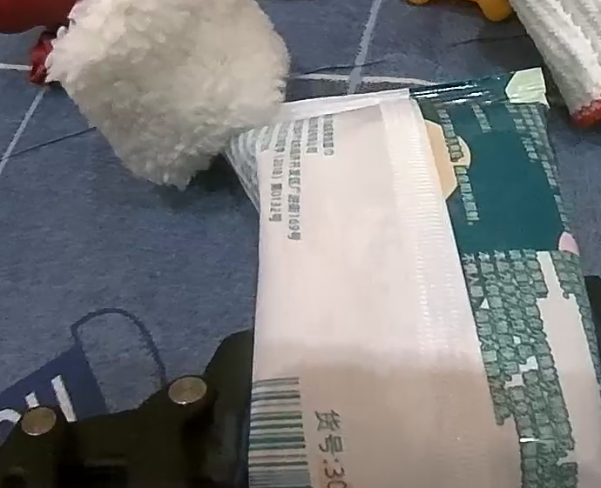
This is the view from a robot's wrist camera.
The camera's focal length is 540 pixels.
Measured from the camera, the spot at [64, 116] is 18.1 cm away.
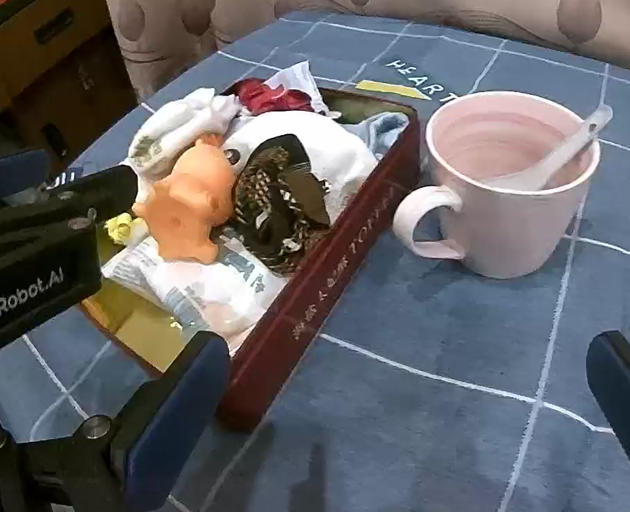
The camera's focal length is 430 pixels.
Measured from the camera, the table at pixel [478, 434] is 17.9 cm away.
